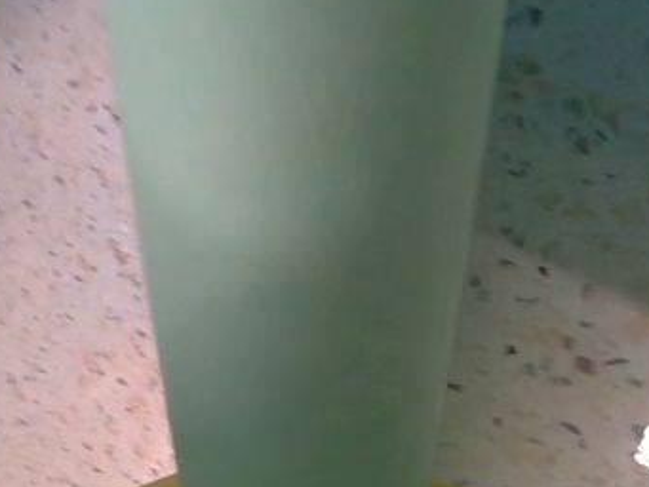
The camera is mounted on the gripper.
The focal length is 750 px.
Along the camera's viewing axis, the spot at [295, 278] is 4.4 centimeters out.
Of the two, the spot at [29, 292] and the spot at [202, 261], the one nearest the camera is the spot at [202, 261].
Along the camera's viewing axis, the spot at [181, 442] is 5.5 centimeters out.
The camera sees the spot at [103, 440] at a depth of 21.5 centimeters.
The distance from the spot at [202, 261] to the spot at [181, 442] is 1.7 centimeters.
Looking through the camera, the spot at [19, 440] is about 25.0 centimeters away.
